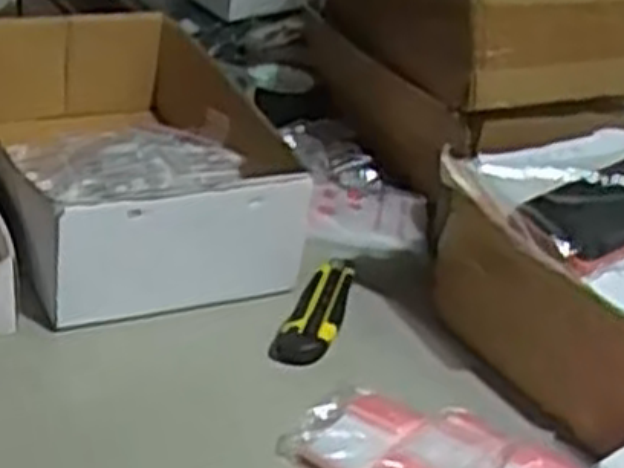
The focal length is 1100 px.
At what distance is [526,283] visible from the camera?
76.8cm

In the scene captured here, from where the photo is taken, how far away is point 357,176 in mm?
1036

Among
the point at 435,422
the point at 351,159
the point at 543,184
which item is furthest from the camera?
the point at 351,159

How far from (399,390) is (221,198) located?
0.19 m

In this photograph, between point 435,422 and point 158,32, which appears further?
point 158,32

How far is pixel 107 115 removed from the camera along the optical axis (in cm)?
104.5

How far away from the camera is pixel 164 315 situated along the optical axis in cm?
83.6

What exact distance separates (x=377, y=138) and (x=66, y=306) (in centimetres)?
38.6

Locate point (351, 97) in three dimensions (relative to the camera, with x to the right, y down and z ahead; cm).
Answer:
(3.8, -13.3, 106.6)

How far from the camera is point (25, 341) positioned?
792 mm

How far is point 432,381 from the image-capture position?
78.7 cm

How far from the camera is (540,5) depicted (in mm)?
902

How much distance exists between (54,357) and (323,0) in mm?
515

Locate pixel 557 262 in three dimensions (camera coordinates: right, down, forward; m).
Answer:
(0.166, 0.019, 0.747)

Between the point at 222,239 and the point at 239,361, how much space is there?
9.2 centimetres

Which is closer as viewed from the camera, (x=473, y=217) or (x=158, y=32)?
(x=473, y=217)

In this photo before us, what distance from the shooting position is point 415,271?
94.5 cm

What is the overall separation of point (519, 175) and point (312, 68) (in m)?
0.33

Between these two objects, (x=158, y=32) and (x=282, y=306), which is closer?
(x=282, y=306)

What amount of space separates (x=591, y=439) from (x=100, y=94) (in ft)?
1.78

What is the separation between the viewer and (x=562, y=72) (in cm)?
93.6

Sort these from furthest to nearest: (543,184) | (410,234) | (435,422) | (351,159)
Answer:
(351,159)
(410,234)
(543,184)
(435,422)

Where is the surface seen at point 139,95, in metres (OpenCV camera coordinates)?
(-0.161, -0.130, 1.027)
